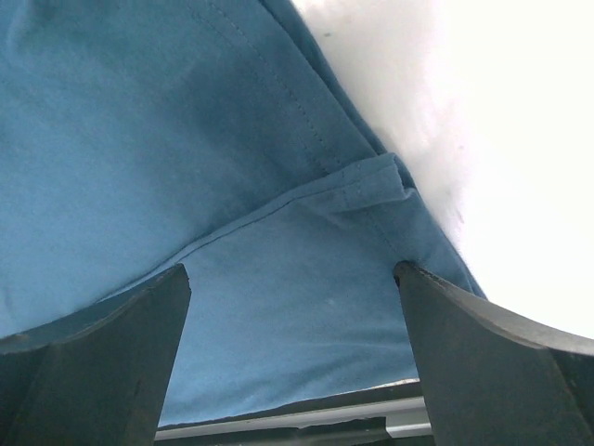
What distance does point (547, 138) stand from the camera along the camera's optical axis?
11.3 cm

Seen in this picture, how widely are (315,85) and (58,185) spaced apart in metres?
0.135

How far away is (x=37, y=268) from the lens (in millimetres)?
219

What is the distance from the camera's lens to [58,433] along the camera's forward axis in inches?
2.80

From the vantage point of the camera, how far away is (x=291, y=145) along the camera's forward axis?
12.9 centimetres

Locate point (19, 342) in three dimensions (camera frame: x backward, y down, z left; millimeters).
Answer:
(-73, 23, 56)

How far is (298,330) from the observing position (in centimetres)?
18.1

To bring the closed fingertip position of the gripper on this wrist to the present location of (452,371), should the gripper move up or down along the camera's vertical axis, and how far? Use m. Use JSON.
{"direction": "down", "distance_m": 0.022}

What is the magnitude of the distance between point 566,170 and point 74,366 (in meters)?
0.146

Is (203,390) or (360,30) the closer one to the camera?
(360,30)

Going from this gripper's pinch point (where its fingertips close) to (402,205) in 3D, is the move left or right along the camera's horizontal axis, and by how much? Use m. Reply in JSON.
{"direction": "right", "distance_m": 0.039}

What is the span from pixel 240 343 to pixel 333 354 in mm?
52

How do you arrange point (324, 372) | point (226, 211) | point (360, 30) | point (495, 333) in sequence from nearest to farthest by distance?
point (495, 333) < point (360, 30) < point (226, 211) < point (324, 372)

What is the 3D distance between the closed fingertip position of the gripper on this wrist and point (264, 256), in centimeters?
1.8

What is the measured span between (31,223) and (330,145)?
0.562 feet

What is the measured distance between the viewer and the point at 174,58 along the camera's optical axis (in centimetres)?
12.2

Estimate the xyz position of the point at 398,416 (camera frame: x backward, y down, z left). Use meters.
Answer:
(-0.215, 0.113, -0.060)

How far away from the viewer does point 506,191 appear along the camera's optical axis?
0.125 metres

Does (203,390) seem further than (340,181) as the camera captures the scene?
Yes

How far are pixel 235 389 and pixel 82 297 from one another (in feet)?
0.360

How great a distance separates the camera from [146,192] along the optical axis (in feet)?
0.525

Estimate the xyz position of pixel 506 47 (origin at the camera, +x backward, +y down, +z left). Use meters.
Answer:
(-0.102, -0.050, -0.058)

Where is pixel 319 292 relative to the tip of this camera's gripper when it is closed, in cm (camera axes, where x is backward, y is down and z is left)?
(-1.4, 1.2, -1.1)

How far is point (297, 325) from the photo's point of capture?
0.179 meters

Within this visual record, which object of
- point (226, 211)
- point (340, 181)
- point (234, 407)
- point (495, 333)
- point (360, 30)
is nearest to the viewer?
point (495, 333)

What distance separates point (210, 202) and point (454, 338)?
104mm

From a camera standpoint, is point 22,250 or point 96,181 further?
point 22,250
